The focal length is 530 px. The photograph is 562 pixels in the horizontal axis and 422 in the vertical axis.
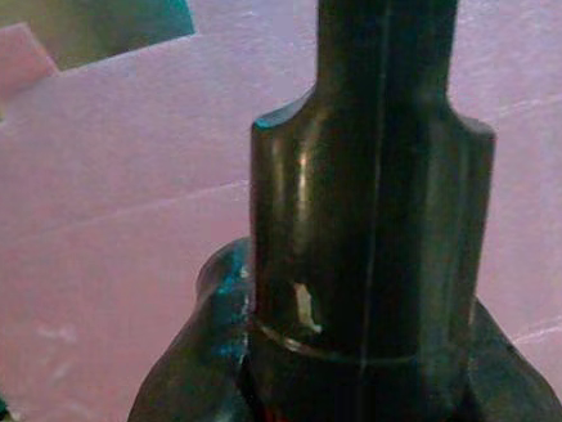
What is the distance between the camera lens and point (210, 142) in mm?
290

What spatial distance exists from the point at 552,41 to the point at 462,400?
30.1cm

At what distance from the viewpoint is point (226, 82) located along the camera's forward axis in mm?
283

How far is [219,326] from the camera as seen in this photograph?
6.6 cm

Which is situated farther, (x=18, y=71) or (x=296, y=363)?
(x=18, y=71)

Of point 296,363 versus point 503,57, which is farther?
point 503,57

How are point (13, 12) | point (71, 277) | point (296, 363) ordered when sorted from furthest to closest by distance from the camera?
point (71, 277) > point (13, 12) > point (296, 363)

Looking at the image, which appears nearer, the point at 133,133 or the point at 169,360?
the point at 169,360

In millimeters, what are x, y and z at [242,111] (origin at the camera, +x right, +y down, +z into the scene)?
(-21, -55, 287)

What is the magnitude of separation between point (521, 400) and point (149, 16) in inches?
10.37

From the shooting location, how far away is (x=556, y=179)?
322 mm

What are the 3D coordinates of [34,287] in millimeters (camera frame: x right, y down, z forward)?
(-145, 45, 305)

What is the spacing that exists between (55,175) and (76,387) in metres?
0.137

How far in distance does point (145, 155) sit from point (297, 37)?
0.340 ft

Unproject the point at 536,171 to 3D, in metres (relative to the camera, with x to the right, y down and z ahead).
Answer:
(0.160, -0.025, 0.318)

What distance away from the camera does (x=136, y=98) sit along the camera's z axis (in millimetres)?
280

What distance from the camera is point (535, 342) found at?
354mm

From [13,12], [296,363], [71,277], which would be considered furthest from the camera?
[71,277]

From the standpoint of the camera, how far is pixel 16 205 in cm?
29.0

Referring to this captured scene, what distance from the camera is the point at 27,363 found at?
0.318 metres

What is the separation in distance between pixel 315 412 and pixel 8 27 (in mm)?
275

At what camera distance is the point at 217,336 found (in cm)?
6.5
